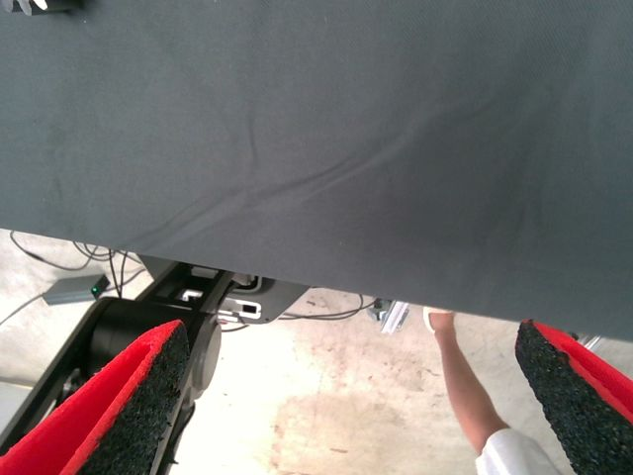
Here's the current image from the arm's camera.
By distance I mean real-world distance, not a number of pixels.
From the spot at (464, 334) to the spot at (369, 399) it is 593 millimeters.
Measured from the camera, the spot at (369, 399) is 1856 millimeters away.
The z-distance from the camera to the spot at (124, 114) is 206 millimeters.
Measured from the camera, the closer of the spot at (73, 292) and the spot at (581, 181) is the spot at (581, 181).
